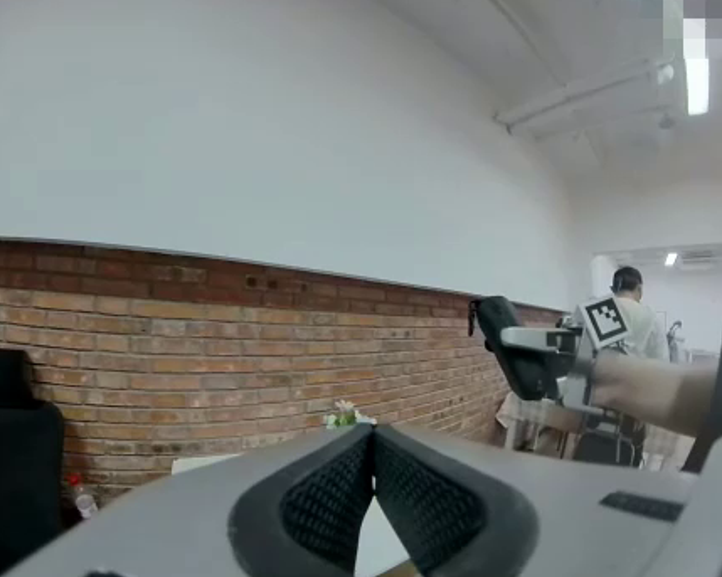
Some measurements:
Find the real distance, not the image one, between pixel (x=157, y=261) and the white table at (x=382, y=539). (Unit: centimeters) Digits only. 103.7
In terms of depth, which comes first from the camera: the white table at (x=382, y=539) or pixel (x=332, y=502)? pixel (x=332, y=502)
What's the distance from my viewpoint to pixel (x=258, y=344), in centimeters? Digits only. 85.6
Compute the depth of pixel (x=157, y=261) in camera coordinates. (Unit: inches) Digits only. 27.3
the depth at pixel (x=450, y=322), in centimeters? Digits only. 141.4
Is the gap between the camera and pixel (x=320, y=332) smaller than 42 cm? No
